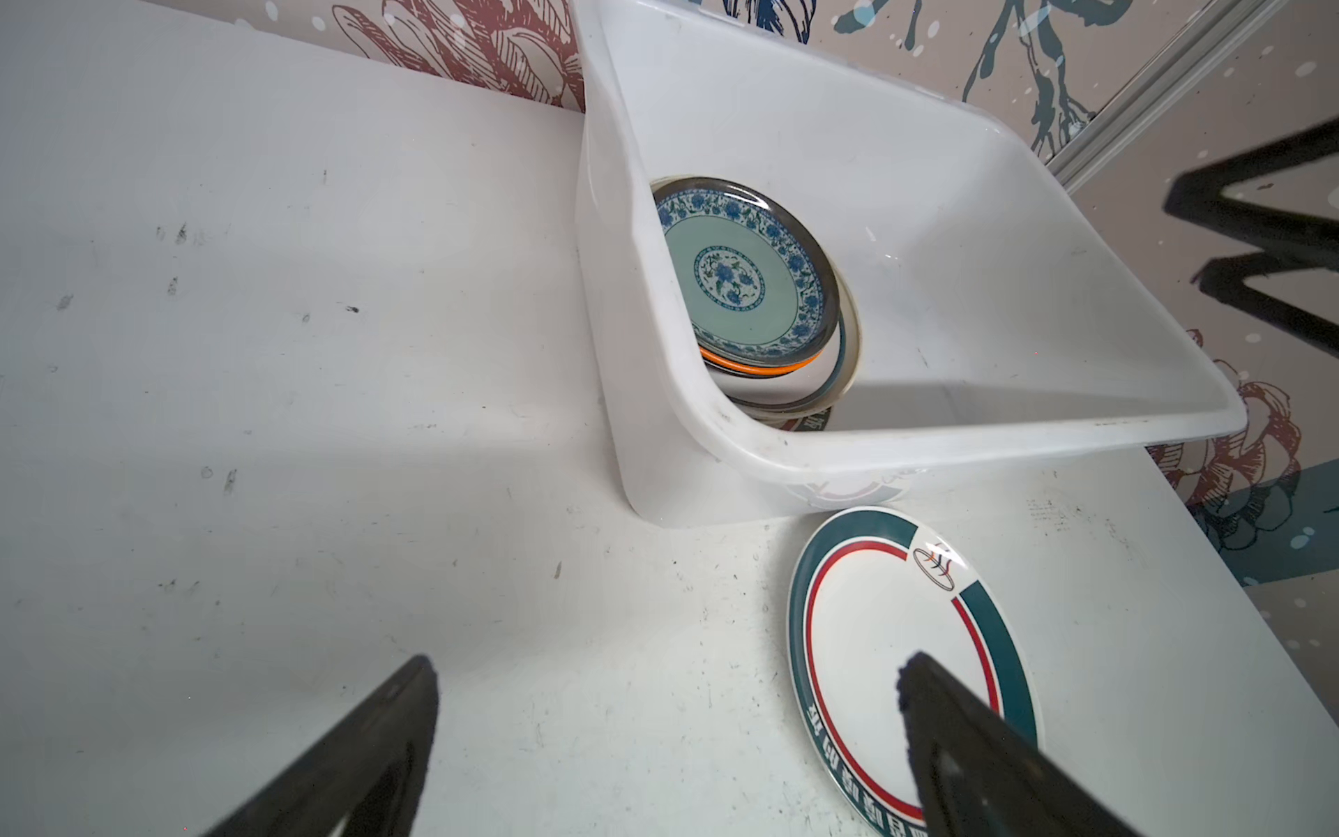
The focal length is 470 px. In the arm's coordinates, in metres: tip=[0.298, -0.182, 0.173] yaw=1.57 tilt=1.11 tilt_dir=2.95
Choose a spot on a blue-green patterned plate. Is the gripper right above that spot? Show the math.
Blue-green patterned plate: at (740, 273)
Where the gripper would land: (539, 725)
Offset right in the picture ≈ 0.095 m
Offset up in the picture ≈ 0.252 m
Picture right, in the arm's axes = (cos(yaw), sin(yaw)) = (cos(1.57), sin(1.57)) = (0.001, 1.000)
Picture up, in the arm's axes = (-sin(yaw), cos(yaw)) = (-1.000, 0.001)
Move = offset right * picture right + offset up * picture up = 0.095 * (0.001, 1.000) + 0.252 * (-1.000, 0.001) = (-0.252, 0.095) m
New position = tip + move = (0.298, -0.182) + (-0.252, 0.095) = (0.046, -0.087) m
Distance to move = sqrt((-0.252)^2 + 0.095^2) = 0.269 m
Lined up (within 0.02 m)? 0.269 >= 0.02, so no
